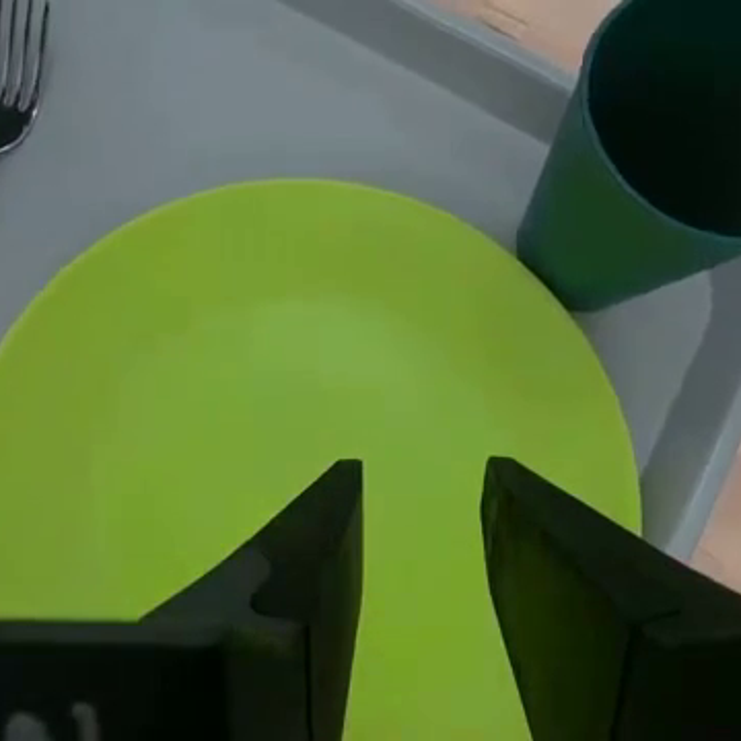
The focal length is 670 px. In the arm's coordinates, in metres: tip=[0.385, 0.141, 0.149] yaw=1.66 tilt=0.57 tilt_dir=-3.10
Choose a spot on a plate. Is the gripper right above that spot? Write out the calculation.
Plate: pixel (270, 392)
Where the gripper would land: (370, 504)
Offset right in the picture ≈ -0.039 m
Offset up in the picture ≈ 0.043 m
Picture right, in the arm's axes = (cos(yaw), sin(yaw)) = (cos(1.66), sin(1.66)) = (-0.089, 0.996)
Picture up, in the arm's axes = (-sin(yaw), cos(yaw)) = (-0.996, -0.089)
Move = offset right × picture right + offset up × picture up = -0.039 × (-0.089, 0.996) + 0.043 × (-0.996, -0.089) = (-0.039, -0.043) m
Target = tip + move = (0.385, 0.141) + (-0.039, -0.043) = (0.346, 0.098) m
Distance to move = √((-0.039)² + (-0.043)²) = 0.058 m
Lined up (within 0.02 m)? 0.058 ≥ 0.02, so no
